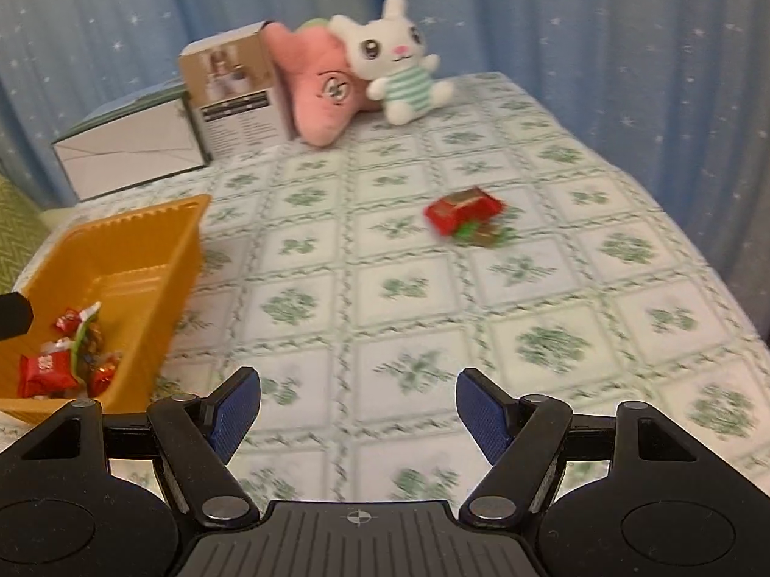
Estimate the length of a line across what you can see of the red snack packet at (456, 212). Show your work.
Physical span: about 7.1 cm
Edges: (428, 223), (497, 198)
Apparent span = sqrt((497 - 428)^2 + (223 - 198)^2) = 73 px
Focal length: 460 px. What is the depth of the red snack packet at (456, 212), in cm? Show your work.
Depth = focal length * physical span / apparent span = 460 * 7.1 / 73 = 44.7 cm
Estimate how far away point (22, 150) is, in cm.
121.1
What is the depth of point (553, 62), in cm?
79.1
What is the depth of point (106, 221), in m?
0.48
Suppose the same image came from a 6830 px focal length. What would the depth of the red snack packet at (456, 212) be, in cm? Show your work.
Depth = focal length * physical span / apparent span = 6830 * 7.1 / 73 = 664.3 cm
